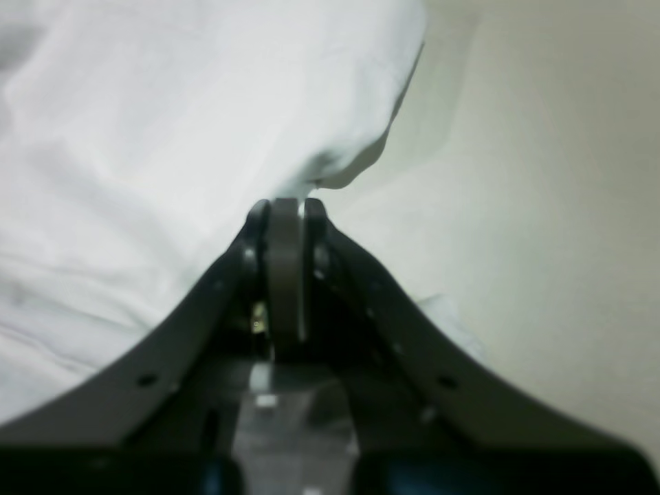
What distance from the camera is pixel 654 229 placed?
0.377 ft

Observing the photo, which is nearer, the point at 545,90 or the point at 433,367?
the point at 433,367

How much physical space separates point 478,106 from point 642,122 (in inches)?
1.98

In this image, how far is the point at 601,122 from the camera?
0.12 meters

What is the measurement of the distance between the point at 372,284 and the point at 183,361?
4.1 cm

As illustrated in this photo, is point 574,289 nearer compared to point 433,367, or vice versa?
point 433,367

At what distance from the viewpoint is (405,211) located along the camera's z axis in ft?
0.40

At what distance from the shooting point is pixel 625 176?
0.388 ft

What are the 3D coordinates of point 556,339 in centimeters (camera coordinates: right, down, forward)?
(6.6, 2.7, 11.2)

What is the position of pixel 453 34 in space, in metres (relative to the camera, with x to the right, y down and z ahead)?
(0.042, -0.074, 0.131)

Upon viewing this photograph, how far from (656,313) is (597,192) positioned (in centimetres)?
3.9

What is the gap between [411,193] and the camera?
123 millimetres

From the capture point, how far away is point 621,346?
0.11m

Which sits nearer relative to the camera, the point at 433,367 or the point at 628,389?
the point at 433,367

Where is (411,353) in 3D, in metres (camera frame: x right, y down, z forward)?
(0.014, 0.018, 0.064)

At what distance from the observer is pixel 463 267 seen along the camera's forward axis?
0.386ft

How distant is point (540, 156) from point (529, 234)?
26 millimetres

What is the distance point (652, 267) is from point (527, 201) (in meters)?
0.04

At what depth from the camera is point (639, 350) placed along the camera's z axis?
110mm

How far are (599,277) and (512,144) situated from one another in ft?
0.16

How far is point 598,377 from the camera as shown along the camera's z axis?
0.11m
